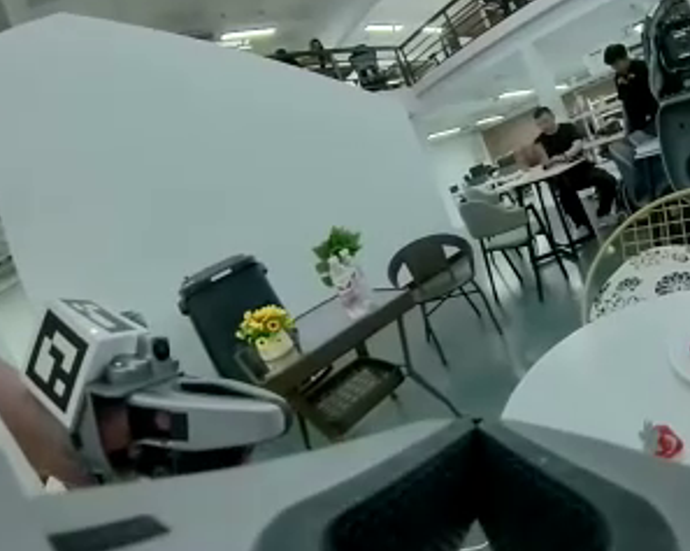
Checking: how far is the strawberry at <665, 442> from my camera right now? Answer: Roughly 0.21 m
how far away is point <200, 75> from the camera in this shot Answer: Roughly 3.02 m
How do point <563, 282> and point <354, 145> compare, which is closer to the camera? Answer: Point <563, 282>
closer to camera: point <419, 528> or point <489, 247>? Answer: Point <419, 528>
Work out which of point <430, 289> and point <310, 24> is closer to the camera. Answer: Point <430, 289>
